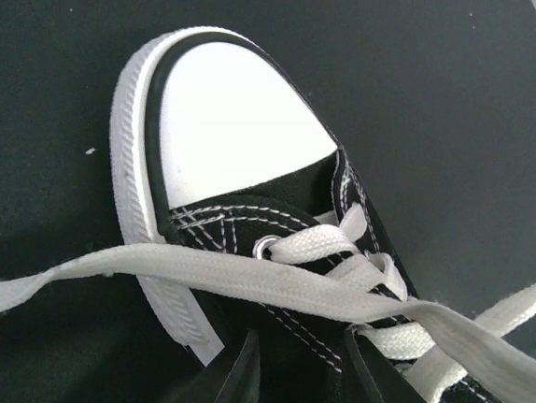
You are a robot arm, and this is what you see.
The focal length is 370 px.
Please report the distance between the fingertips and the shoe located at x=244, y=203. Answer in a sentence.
Measured from the fingertips, the shoe located at x=244, y=203 is 0.042 meters away.
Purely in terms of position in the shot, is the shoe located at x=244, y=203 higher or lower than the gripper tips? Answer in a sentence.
The shoe located at x=244, y=203 is higher in the shot.
